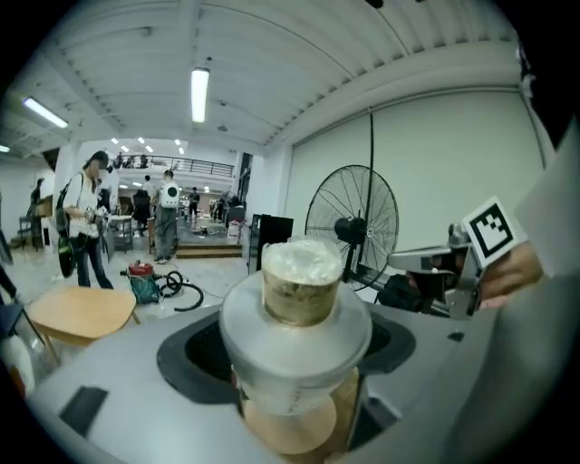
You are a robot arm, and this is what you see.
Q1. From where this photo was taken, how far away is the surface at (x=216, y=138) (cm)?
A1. Around 278.5 cm.

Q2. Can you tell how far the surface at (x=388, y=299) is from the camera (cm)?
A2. About 100.3 cm from the camera.

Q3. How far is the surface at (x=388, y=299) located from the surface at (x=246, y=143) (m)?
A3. Around 4.182 m, point to point.

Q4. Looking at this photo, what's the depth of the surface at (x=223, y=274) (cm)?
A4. About 219.9 cm.

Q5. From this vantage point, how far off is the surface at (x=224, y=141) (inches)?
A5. 114.7 in.

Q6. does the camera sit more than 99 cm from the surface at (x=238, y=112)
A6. Yep

